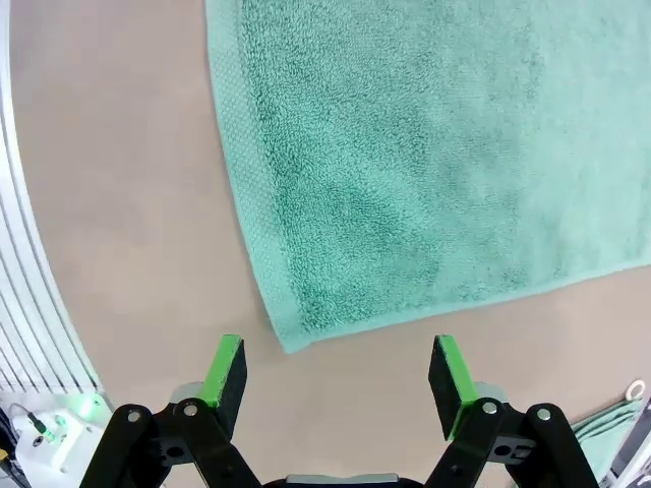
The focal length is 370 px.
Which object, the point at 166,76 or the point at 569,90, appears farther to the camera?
the point at 569,90

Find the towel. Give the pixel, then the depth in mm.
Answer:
[407, 153], 182 mm

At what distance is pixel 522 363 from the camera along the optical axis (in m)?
0.251

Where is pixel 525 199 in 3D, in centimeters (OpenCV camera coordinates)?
(12.0, -3.2, 19.9)

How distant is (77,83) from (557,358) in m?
0.383

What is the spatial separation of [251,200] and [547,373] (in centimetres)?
27.1

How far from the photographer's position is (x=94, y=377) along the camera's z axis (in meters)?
0.379

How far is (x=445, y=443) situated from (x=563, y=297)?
156 mm

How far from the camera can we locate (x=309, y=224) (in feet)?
0.624

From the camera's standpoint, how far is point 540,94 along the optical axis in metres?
0.175

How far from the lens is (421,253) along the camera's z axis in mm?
203

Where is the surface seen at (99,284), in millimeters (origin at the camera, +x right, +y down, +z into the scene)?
(-134, 18, 189)

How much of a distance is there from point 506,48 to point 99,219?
242 mm

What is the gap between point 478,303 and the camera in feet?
0.730

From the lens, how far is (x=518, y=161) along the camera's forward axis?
18.9 centimetres

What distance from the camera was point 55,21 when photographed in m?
0.130

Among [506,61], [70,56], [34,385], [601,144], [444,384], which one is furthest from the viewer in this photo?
[34,385]

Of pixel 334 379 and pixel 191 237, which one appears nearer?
pixel 191 237
